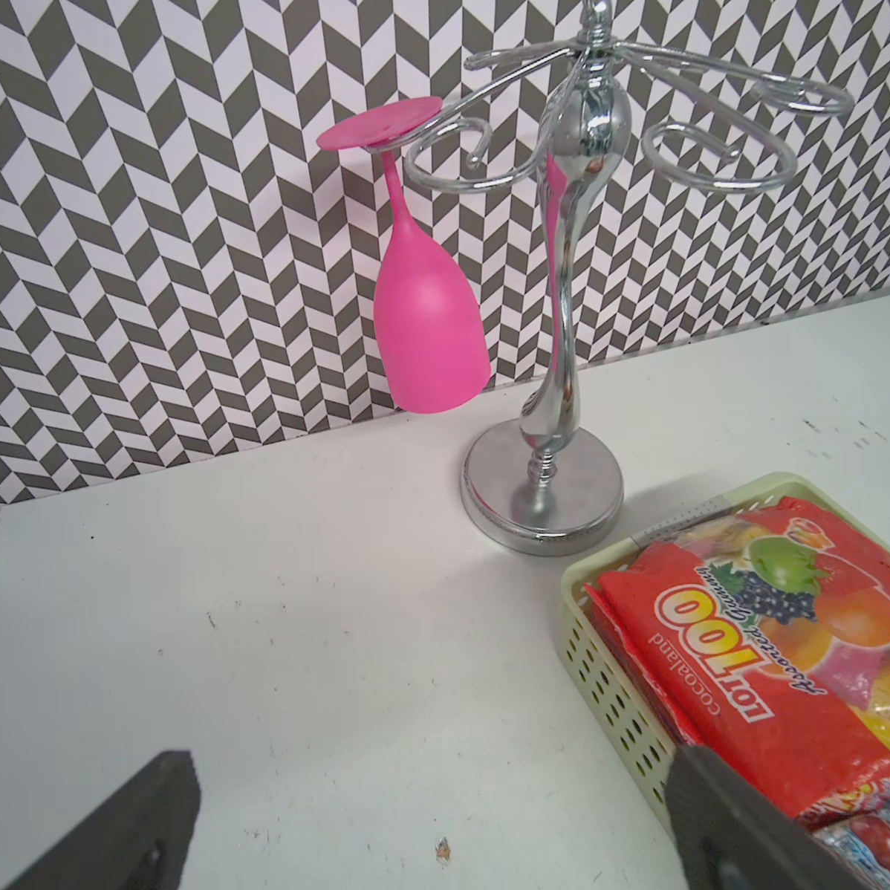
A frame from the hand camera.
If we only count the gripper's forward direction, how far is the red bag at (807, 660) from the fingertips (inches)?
4.8
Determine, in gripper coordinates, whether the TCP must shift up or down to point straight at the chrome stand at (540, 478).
down
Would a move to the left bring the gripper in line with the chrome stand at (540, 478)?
No.
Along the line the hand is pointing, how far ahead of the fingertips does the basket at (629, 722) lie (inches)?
5.5
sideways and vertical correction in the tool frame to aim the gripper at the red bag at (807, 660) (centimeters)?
right 19.9, down 10.1
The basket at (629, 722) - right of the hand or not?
Yes.
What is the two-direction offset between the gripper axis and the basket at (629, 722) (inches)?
right 5.1, down 6.5
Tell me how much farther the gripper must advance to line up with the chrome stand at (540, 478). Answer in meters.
0.335
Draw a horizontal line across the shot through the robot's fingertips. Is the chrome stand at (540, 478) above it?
Yes.
